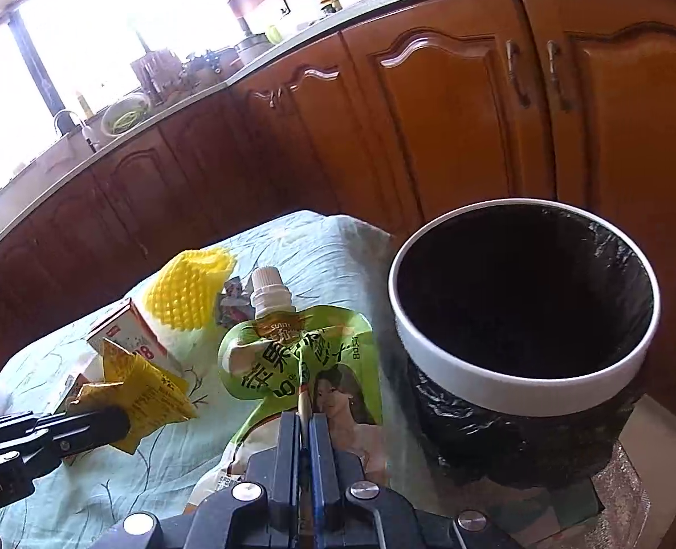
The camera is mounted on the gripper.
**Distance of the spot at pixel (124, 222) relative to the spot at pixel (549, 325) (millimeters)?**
1592 millimetres

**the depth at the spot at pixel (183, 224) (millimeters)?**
1508 millimetres

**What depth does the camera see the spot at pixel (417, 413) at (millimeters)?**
216 millimetres

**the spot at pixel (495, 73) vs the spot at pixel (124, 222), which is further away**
The spot at pixel (124, 222)

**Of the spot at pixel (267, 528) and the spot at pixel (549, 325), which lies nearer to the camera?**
The spot at pixel (267, 528)

